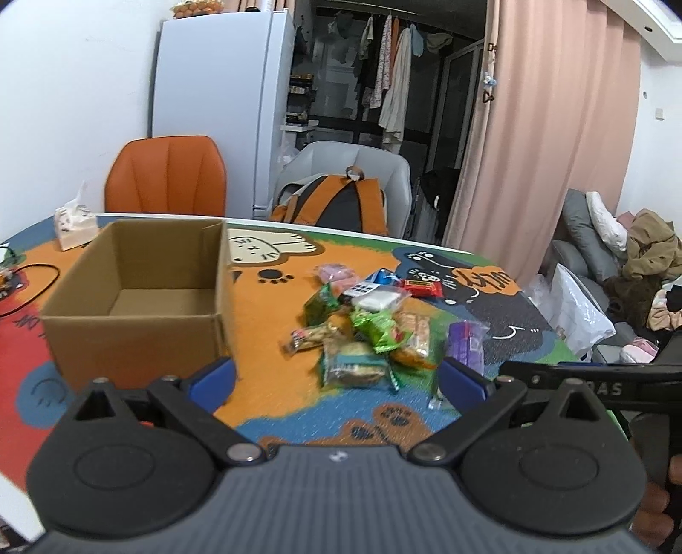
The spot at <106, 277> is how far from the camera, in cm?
30.4 cm.

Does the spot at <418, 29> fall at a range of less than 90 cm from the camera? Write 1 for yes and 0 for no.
0

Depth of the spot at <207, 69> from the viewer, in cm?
95.7 cm.

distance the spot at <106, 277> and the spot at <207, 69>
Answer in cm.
108.0 cm.

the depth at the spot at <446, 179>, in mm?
1812 mm.

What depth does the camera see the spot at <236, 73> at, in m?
0.980 m.

